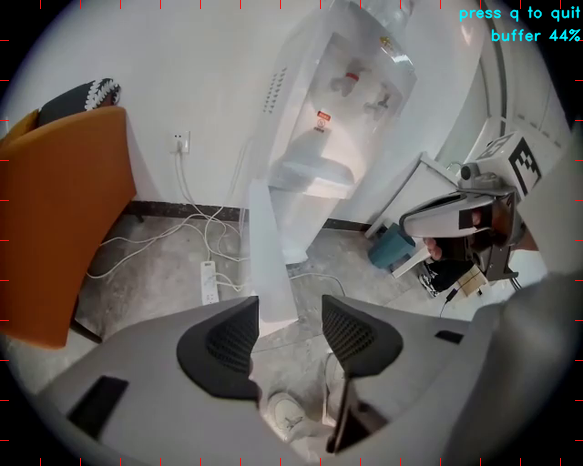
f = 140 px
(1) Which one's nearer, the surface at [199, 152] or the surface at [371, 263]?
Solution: the surface at [199, 152]
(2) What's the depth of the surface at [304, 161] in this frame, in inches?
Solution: 12 inches
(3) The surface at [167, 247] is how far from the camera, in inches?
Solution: 19 inches
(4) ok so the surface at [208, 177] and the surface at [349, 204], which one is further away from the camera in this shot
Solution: the surface at [349, 204]
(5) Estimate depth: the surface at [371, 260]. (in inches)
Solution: 36 inches
